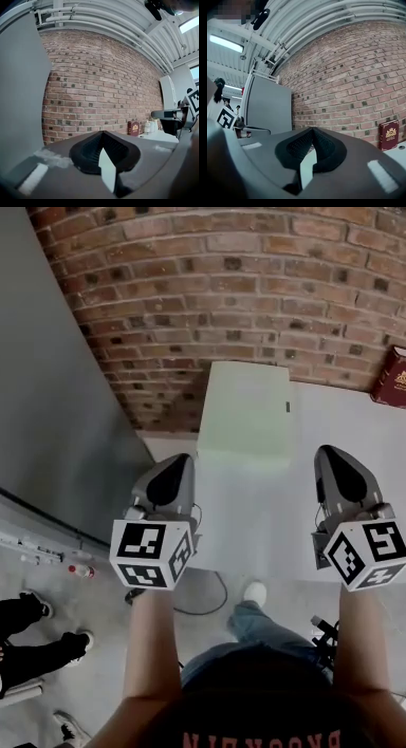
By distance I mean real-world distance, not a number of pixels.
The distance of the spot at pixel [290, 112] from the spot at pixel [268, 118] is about 28 cm.
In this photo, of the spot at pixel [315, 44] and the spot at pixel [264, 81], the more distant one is the spot at pixel [315, 44].
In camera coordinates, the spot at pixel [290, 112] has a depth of 74 cm.
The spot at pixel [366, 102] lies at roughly 32 cm from the camera.
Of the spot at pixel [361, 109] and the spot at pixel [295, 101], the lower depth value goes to the spot at pixel [361, 109].
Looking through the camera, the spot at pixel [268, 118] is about 51 cm away.
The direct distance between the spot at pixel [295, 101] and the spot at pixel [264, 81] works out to 47 cm.
